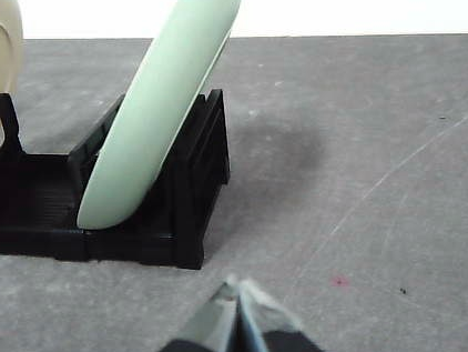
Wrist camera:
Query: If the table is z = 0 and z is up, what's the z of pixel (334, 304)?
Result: Around 0.000 m.
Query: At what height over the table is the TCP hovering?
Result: Around 0.122 m.
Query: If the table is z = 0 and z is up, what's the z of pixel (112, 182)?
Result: Around 0.088 m.
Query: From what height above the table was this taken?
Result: Around 0.217 m.
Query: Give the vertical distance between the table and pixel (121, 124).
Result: Around 0.120 m.
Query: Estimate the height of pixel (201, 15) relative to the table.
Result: Around 0.157 m.
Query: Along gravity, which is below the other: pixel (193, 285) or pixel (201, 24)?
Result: Pixel (193, 285).
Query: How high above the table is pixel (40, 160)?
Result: Around 0.016 m.
